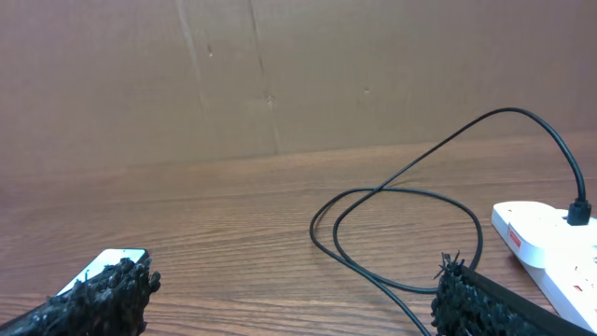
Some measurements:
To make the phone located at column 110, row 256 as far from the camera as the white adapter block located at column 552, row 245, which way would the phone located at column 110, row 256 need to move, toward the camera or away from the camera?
Toward the camera.
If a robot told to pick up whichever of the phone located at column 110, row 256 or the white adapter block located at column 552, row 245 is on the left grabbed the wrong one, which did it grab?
The white adapter block.
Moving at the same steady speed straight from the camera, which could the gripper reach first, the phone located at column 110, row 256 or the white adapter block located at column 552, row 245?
The white adapter block.
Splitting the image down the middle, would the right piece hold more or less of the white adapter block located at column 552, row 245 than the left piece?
More.
